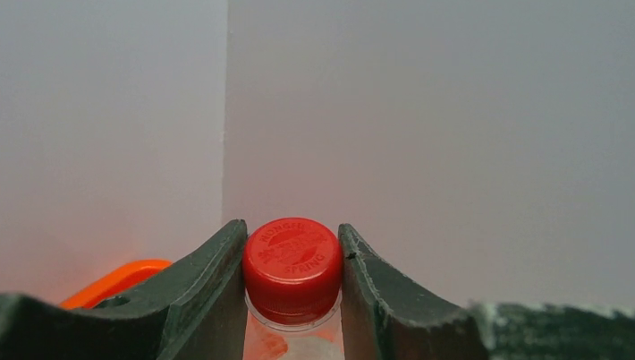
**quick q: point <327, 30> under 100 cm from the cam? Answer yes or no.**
yes

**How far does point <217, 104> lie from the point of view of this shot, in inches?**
20.8

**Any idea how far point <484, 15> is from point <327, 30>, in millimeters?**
163

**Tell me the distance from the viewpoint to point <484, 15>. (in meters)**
0.368

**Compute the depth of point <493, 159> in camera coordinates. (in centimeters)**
42.3

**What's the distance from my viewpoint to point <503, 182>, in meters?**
0.428

